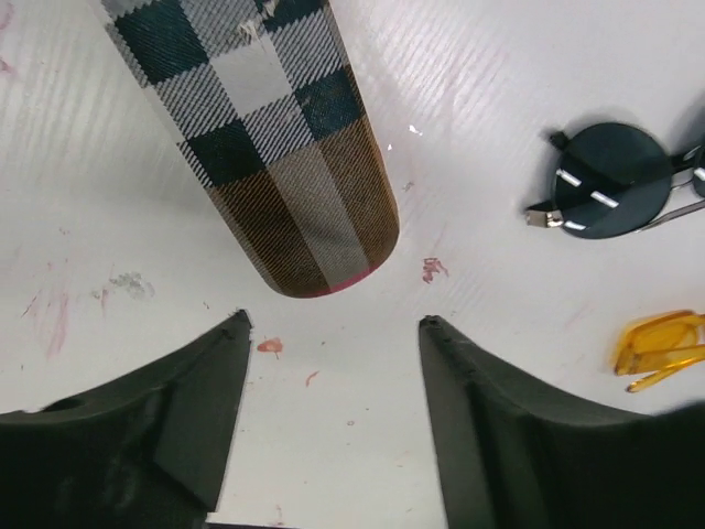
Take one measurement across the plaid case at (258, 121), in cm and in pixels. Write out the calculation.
Real size ≈ 5.7 cm
Opposite edges: (189, 163), (349, 68)
Size in the image = sqrt((349 - 189)^2 + (163 - 68)^2) = 186 px
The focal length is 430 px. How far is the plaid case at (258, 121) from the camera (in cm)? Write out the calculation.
Depth = focal length * real size / size in the image = 430 * 5.7 / 186 = 13.2 cm
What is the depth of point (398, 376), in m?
0.26
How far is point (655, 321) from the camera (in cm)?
29.4
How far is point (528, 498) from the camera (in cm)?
6.6
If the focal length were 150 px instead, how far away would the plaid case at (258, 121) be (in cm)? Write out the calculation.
Depth = focal length * real size / size in the image = 150 * 5.7 / 186 = 4.6 cm
